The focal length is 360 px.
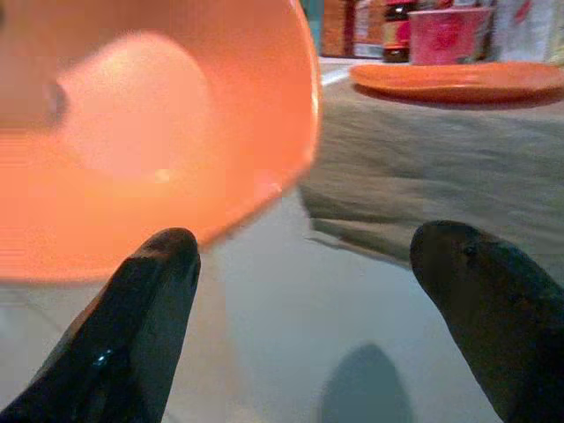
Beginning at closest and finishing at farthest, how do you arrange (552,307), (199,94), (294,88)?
1. (552,307)
2. (294,88)
3. (199,94)

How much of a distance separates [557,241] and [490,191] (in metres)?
0.071

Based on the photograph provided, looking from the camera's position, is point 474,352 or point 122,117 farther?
point 122,117

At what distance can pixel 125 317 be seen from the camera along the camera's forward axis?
6.2cm

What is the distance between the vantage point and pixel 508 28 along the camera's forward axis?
58.3 cm

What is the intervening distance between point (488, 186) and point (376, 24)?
1.765 feet

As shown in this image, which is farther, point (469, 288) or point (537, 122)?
point (537, 122)

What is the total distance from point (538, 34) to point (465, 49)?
0.097 metres

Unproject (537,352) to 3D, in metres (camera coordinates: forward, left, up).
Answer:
(0.061, -0.044, -0.025)

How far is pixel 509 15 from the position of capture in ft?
1.891

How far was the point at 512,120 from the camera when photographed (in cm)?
29.5

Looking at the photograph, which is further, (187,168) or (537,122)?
(537,122)

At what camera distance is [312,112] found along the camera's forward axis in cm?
16.5

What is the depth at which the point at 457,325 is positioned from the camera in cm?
8.4

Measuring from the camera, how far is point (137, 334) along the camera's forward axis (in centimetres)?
6.1

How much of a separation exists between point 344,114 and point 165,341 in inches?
13.44

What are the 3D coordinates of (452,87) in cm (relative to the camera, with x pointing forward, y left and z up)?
(31.4, -15.4, 10.8)

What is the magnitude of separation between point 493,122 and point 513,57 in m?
0.398

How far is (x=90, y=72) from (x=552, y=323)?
0.749 ft

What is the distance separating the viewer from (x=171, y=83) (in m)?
0.206

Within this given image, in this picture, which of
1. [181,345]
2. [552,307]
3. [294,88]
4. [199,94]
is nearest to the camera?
[552,307]

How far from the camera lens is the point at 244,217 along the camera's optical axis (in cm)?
14.9

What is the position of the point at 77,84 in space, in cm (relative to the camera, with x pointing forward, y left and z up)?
(19.7, 11.3, 6.9)
